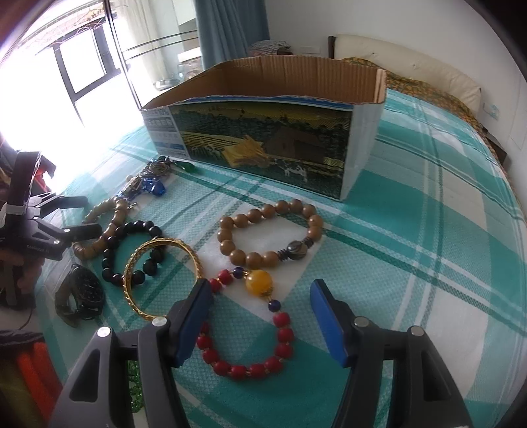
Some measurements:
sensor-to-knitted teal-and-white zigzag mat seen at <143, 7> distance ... not visible
true width of the yellow bead ... 0.017 m
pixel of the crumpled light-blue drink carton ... no crumpled light-blue drink carton in view
